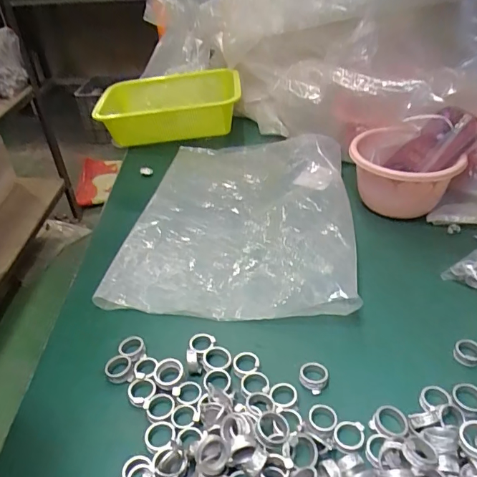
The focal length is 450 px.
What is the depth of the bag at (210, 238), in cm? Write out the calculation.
Opposite edges: (92, 297), (361, 299)
True span ≈ 37.9 cm
Apparent span = √((361 − 92)² + (299 − 297)²) = 269 px
Depth = focal length × true span / apparent span = 450 × 37.9 / 269 = 63.4 cm
